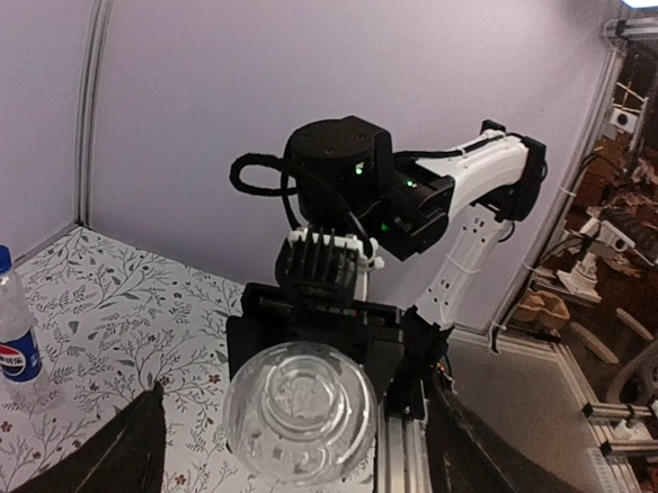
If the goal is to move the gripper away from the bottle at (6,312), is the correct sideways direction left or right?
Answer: right
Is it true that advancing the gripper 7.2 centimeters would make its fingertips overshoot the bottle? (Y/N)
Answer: N
